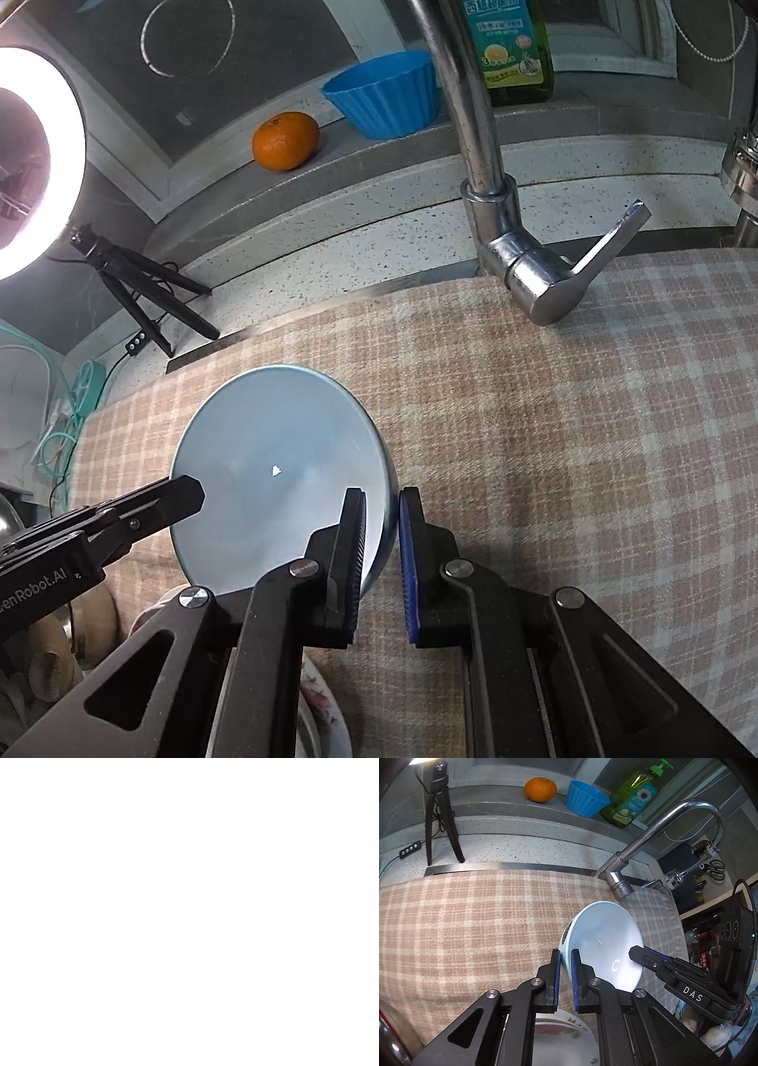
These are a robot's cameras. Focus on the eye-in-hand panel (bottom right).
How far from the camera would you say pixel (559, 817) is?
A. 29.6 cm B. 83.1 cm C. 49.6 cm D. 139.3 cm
A
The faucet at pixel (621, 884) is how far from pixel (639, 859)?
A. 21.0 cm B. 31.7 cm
B
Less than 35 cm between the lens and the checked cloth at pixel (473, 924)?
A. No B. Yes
B
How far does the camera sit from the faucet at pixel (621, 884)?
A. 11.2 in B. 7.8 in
A
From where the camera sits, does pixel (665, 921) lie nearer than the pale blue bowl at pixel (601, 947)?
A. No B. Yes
A
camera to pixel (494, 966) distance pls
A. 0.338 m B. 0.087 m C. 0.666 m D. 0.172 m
D
